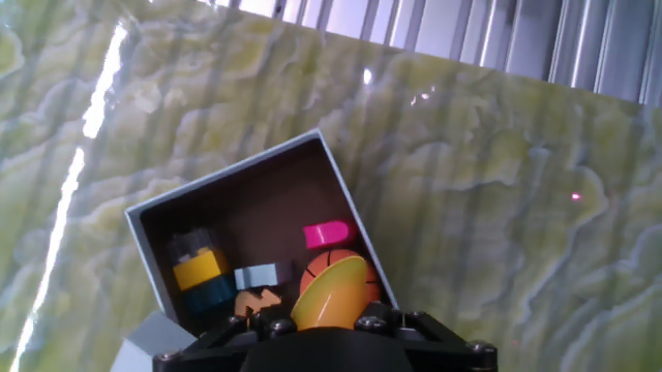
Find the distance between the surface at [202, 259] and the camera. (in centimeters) Close to 34.9 centimeters.
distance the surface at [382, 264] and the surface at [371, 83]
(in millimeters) 152 millimeters or so.
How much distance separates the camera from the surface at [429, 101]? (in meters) Its depth is about 0.394 meters.
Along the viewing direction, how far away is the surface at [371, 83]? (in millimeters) About 397 millimeters from the camera.
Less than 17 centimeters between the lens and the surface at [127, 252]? no
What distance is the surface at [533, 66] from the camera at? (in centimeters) Its depth is about 39.8 centimeters.
